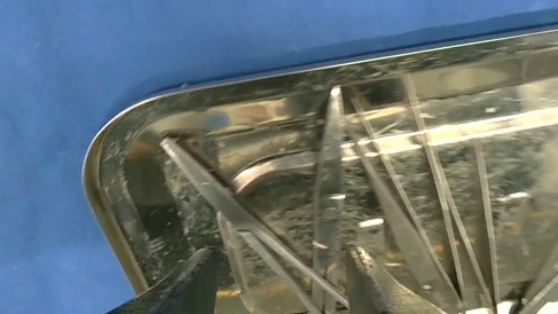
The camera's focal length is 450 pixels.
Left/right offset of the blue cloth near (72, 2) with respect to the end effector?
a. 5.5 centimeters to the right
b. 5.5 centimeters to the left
b
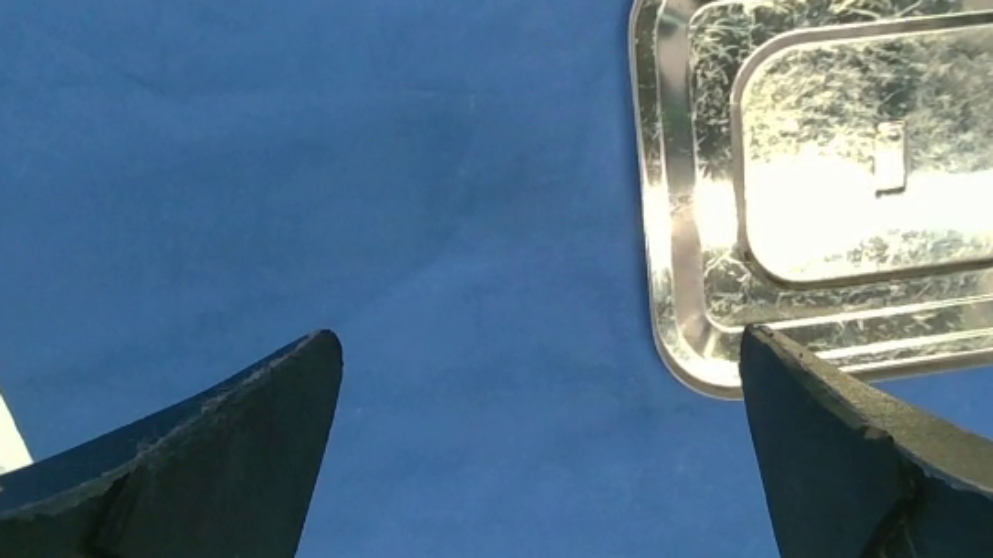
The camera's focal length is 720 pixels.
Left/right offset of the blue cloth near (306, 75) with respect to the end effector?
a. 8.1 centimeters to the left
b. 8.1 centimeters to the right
a
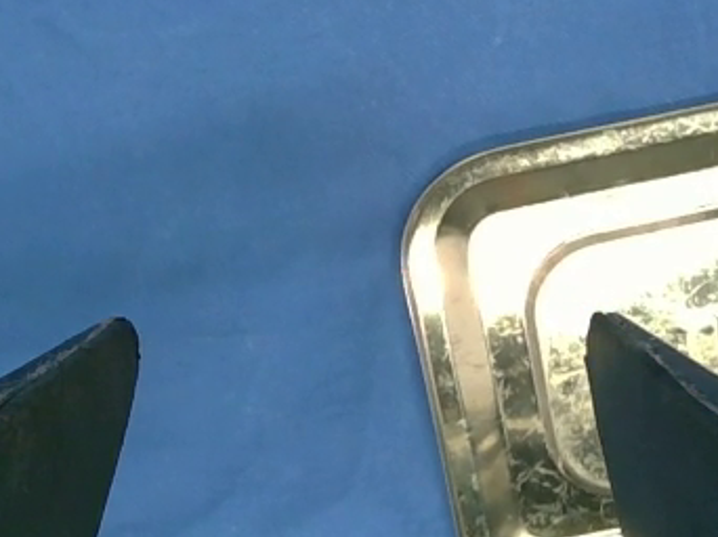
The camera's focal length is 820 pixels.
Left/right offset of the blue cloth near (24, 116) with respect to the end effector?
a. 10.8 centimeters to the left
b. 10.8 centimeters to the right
a
